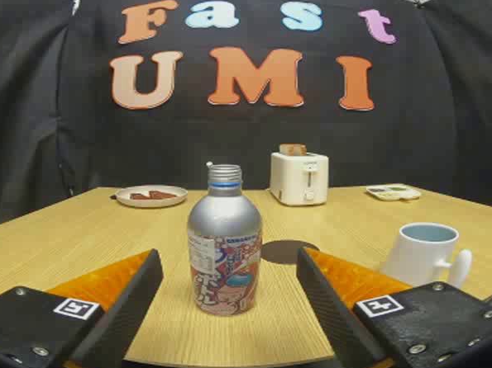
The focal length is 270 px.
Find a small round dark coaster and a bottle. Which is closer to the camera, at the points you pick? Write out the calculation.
Small round dark coaster: pixel (282, 249), depth ≈ 38.2 cm
Bottle: pixel (223, 218), depth ≈ 20.6 cm
Compare the depths: 20.6 < 38.2
Closer to the camera: bottle
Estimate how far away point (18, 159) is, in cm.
81.6
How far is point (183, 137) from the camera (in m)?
0.939
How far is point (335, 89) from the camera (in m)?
0.897
